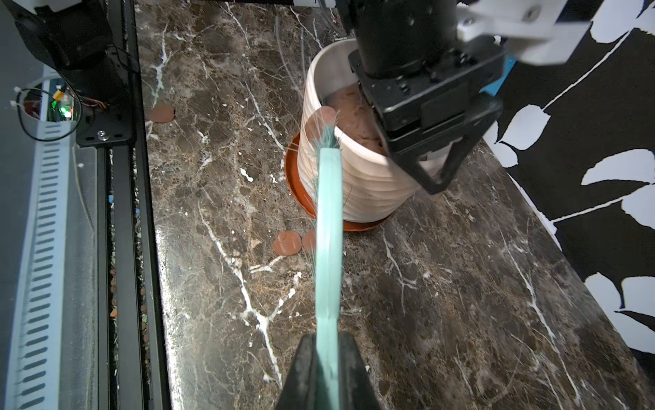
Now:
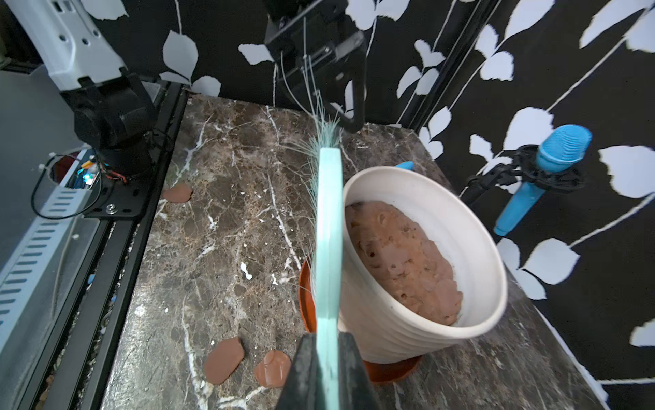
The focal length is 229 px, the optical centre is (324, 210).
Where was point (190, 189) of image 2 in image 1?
[172, 108]
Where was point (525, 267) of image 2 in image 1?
[502, 139]
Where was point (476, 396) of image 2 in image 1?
[451, 242]
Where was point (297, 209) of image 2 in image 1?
[282, 114]
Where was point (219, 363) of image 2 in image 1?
[242, 245]
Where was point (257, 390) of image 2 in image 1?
[277, 258]
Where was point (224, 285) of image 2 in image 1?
[230, 189]
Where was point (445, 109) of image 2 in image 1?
out of view
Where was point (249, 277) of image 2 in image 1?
[250, 179]
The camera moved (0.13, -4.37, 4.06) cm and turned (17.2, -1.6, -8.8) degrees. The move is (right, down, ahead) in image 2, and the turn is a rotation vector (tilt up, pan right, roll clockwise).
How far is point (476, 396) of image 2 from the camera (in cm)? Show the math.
Match in image 1: (451, 242)
Lens distortion: small, but non-square pixels can throw off triangulation
Estimated depth ≈ 33.6 cm
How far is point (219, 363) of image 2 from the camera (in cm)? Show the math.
Match in image 1: (242, 245)
Lens distortion: small, but non-square pixels can throw off triangulation
Estimated depth ≈ 27.4 cm
